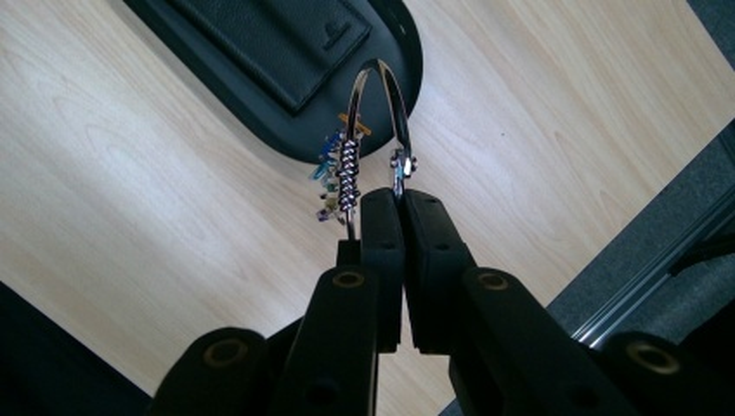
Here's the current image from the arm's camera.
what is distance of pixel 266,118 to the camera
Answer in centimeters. 31.0 centimeters.
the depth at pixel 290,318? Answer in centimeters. 33.6 centimeters.
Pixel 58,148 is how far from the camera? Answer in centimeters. 29.4 centimeters.
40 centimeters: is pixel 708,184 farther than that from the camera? Yep.
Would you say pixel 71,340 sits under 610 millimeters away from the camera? Yep.
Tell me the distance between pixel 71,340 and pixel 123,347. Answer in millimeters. 52 millimeters.
